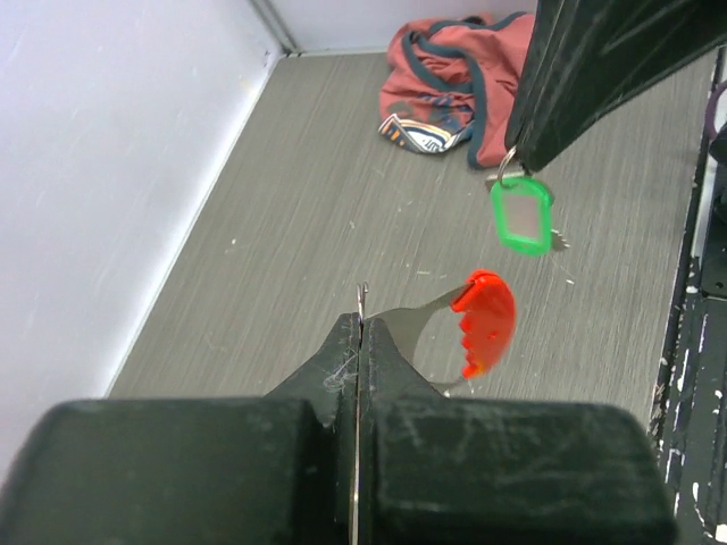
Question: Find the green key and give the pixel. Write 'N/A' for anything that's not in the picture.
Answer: <521, 211>

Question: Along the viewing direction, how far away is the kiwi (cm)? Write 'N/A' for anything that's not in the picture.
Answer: N/A

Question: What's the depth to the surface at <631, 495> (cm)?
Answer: approximately 3.1 centimeters

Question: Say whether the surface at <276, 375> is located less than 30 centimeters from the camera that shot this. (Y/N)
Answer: N

